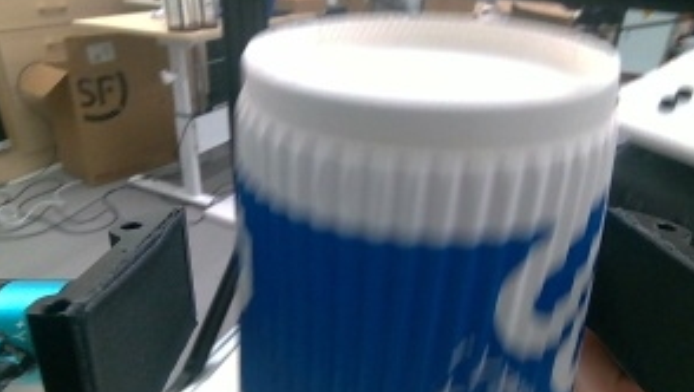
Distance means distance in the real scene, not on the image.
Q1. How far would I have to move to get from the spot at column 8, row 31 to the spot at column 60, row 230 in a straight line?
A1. Approximately 94.4 centimeters.

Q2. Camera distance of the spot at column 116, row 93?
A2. It's roughly 230.6 centimeters from the lens.

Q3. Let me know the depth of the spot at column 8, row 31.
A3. 225.0 centimeters, roughly.

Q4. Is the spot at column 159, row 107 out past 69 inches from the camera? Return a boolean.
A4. true

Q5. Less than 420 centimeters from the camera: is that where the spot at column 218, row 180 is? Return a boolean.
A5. true

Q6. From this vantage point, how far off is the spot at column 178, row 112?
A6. 207.4 centimeters, roughly.

